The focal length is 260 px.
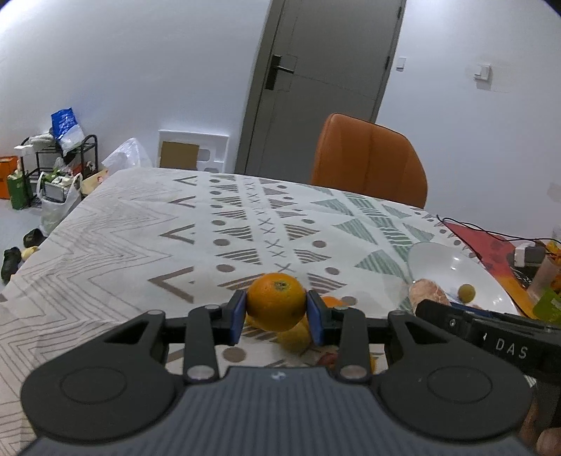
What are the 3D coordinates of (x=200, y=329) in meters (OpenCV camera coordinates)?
(-0.026, 0.032, 0.082)

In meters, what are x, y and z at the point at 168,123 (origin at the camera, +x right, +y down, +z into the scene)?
(-0.692, -0.697, 1.439)

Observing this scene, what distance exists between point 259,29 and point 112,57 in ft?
3.109

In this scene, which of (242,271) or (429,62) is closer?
(242,271)

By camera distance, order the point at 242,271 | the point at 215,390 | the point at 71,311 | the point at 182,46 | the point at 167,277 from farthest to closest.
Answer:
the point at 182,46 > the point at 242,271 > the point at 167,277 > the point at 71,311 > the point at 215,390

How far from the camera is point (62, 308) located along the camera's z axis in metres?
0.161

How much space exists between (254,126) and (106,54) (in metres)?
1.149

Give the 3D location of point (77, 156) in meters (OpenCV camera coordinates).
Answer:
(-1.316, -0.507, 1.283)

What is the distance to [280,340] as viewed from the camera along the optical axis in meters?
0.193

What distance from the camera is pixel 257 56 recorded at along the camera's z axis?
1.307 metres

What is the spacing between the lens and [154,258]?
0.245m

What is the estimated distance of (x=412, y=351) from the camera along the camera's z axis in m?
0.064

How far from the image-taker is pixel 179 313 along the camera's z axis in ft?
0.657

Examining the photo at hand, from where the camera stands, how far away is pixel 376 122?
1636mm

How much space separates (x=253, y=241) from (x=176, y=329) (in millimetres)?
224

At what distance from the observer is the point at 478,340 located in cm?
10.9

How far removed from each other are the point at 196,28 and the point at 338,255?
1.597 metres

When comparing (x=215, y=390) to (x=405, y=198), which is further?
(x=405, y=198)

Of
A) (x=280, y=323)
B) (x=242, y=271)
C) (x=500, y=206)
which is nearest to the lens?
(x=280, y=323)

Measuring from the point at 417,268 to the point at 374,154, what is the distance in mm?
607

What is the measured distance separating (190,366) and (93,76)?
1898mm

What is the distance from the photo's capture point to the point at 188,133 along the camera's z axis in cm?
147.1

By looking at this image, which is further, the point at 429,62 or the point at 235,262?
the point at 429,62
